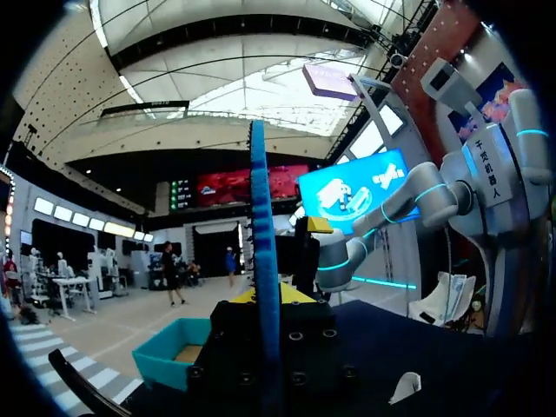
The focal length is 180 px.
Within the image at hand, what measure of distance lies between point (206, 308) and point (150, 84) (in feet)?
18.524

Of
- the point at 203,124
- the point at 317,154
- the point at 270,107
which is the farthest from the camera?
the point at 317,154

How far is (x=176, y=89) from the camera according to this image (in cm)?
346.2

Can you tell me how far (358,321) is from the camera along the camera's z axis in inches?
26.51

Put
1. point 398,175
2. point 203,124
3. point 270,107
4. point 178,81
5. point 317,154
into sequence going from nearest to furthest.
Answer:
point 398,175, point 178,81, point 270,107, point 203,124, point 317,154

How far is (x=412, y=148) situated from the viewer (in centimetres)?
226.9

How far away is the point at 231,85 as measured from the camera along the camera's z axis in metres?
3.785

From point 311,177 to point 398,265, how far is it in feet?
9.465

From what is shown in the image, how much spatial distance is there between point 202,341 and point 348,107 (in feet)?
18.477

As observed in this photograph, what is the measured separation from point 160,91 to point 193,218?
4942 millimetres

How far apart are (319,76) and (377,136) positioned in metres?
1.721

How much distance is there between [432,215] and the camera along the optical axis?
1.230 feet

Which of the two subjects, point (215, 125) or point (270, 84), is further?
point (215, 125)

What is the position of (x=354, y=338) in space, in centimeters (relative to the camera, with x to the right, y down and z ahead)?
(29.4, 47.3, 53.0)

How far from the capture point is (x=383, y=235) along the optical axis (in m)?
3.511

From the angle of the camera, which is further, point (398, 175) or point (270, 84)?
point (270, 84)

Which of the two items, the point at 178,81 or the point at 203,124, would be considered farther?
the point at 203,124

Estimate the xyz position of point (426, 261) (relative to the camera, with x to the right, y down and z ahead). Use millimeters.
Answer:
(1659, 532, 1481)

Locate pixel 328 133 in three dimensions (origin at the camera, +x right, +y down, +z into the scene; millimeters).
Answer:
(1738, -2624, 5495)

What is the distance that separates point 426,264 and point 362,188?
119.5cm

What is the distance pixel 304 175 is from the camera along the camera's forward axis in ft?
5.672

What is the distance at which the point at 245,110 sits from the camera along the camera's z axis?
4734mm

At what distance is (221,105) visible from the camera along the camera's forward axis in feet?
14.831
